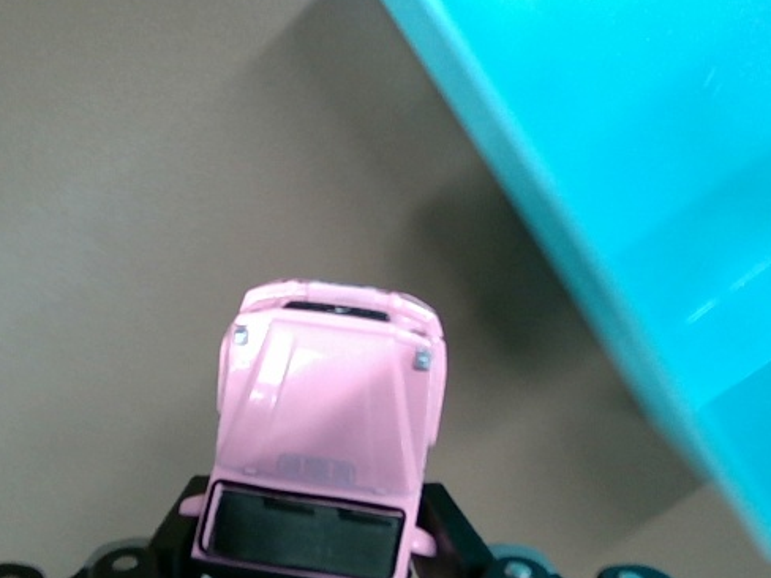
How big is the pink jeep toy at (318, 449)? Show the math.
Real span ≈ 6.6 cm
Edge pixels: (301, 577), (341, 286)
Span in the image = √((341 - 301)² + (577 - 286)²) = 294 px
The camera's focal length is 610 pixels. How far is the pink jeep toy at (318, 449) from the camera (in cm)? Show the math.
Distance = focal length · real span / span in the image = 610 · 6.6 / 294 = 13.7 cm
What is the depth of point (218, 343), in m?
0.311
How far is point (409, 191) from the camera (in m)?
0.300
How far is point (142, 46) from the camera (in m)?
0.277
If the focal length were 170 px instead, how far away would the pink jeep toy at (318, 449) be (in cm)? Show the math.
Distance = focal length · real span / span in the image = 170 · 6.6 / 294 = 3.8 cm
